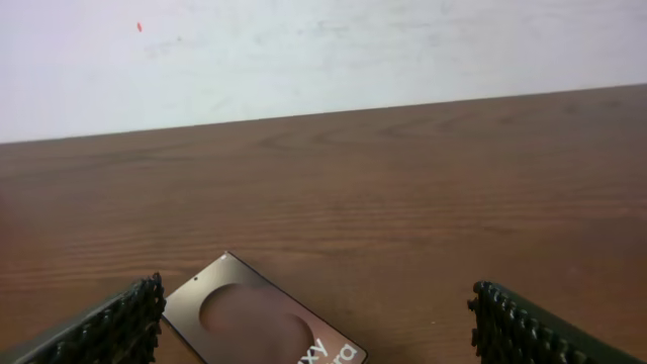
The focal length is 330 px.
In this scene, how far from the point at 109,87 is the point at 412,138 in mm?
502

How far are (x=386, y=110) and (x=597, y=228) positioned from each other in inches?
14.52

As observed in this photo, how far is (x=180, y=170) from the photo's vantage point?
0.46 metres

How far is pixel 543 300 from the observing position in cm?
26.6

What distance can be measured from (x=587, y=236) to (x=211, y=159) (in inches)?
18.32

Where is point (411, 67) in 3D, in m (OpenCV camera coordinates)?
(0.153, -0.206, 0.584)

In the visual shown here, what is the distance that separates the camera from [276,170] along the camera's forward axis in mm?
451

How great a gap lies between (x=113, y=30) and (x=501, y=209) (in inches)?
23.48

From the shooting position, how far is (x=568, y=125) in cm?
52.5

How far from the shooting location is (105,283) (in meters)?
0.30

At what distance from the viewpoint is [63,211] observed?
39.3cm

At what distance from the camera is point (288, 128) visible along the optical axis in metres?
0.56

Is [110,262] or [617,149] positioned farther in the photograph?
[617,149]

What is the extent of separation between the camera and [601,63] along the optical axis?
634 mm

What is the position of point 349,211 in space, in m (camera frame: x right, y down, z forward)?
(0.026, 0.033, 0.371)

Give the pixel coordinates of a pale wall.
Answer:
(324, 51)

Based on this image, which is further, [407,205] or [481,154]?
[481,154]

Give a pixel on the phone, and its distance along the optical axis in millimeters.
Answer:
(264,323), 252 millimeters

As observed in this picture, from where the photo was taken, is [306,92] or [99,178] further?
[306,92]
